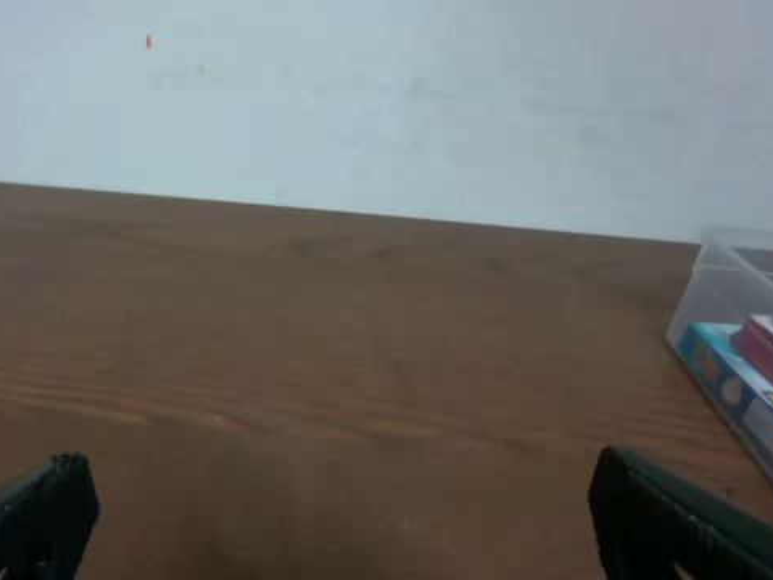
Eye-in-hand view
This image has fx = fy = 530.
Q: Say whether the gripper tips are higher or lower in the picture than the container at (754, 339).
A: lower
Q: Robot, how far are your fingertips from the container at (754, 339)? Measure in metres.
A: roughly 0.393 metres
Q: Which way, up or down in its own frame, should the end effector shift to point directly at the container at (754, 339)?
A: down
